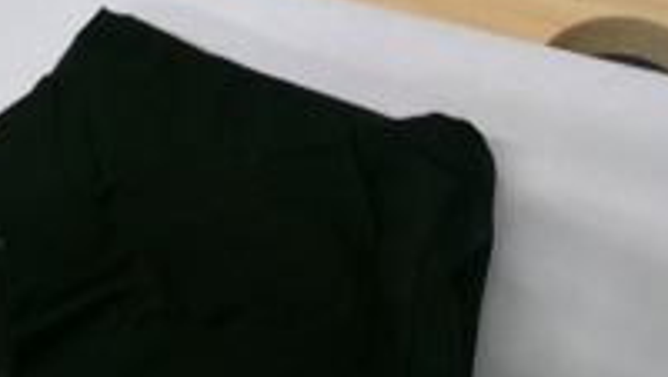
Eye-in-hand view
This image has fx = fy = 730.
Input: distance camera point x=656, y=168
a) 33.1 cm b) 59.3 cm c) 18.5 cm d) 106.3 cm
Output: c)
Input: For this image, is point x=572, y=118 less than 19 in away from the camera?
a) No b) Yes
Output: b)
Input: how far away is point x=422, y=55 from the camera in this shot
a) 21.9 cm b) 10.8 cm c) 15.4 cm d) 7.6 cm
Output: a)
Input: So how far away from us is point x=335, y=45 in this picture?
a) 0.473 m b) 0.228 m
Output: b)
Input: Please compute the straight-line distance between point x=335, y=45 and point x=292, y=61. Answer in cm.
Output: 1.5 cm
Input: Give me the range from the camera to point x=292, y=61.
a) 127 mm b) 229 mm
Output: b)
